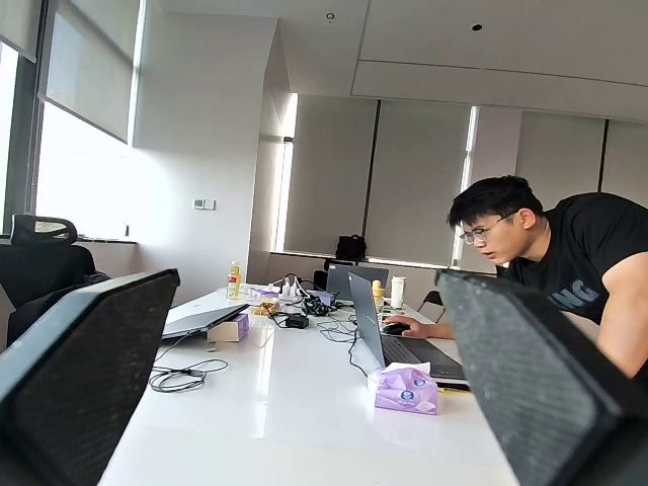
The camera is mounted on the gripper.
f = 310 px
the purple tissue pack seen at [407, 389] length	12.6 cm.
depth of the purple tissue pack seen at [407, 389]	58.6 cm.
